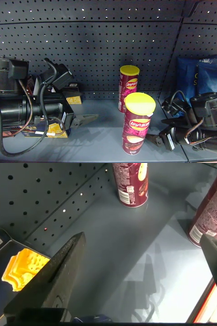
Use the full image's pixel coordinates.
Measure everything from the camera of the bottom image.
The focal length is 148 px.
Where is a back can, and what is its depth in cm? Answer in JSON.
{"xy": [131, 183], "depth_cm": 25.7}
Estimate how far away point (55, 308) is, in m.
0.063
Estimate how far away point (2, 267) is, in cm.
20.3
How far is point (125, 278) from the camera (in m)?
0.259
